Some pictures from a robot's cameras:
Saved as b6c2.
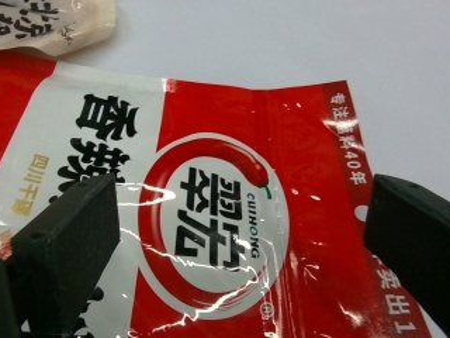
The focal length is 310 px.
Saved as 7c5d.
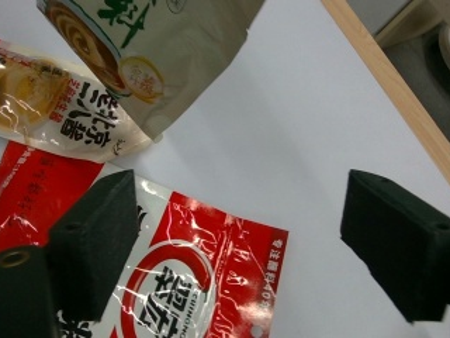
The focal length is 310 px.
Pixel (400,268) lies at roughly 7.7 cm from the camera.
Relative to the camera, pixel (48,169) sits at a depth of 21.0 cm.
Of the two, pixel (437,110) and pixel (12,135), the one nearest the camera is pixel (12,135).
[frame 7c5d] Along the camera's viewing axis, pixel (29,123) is 21.3 cm out.
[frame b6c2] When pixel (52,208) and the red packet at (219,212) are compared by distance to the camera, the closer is pixel (52,208).
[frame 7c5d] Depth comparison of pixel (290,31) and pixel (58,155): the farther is pixel (290,31).
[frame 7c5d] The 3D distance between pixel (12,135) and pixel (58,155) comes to 3.2 cm.
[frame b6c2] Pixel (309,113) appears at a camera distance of 16.8 cm.
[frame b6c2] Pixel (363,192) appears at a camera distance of 14.1 cm.
